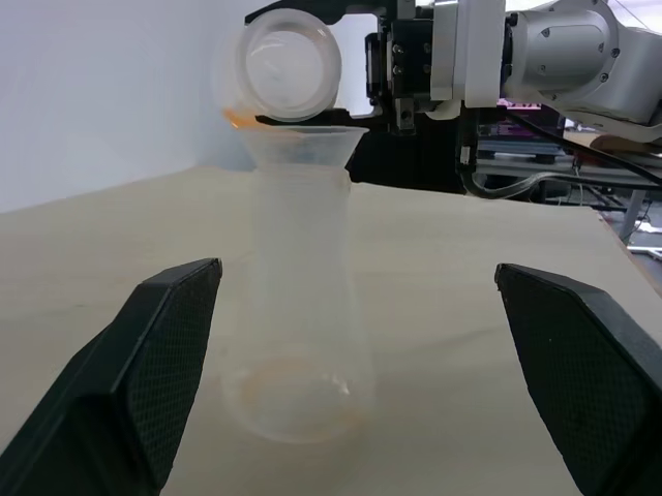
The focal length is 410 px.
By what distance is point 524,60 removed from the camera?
20.5 cm

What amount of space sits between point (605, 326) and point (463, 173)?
0.188 meters

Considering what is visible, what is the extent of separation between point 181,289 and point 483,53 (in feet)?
0.578

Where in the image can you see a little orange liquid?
(240, 118)

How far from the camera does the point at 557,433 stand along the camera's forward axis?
0.075m

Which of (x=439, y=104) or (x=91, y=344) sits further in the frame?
(x=439, y=104)

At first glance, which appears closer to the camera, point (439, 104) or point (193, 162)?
point (439, 104)

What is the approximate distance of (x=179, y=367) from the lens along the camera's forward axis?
0.243 feet

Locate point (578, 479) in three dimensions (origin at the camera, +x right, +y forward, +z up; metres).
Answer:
(0.042, 0.069, -0.039)

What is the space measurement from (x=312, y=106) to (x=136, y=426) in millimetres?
157

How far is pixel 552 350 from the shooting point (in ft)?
0.255

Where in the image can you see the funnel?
(305, 148)

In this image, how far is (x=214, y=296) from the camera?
0.099 metres

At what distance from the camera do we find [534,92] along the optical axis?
0.221 m

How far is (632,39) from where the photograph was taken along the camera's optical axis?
0.217 m

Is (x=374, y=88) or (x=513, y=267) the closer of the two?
(x=513, y=267)

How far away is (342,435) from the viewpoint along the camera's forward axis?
22.0cm

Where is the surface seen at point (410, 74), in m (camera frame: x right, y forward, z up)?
(0.038, 0.197, 0.086)
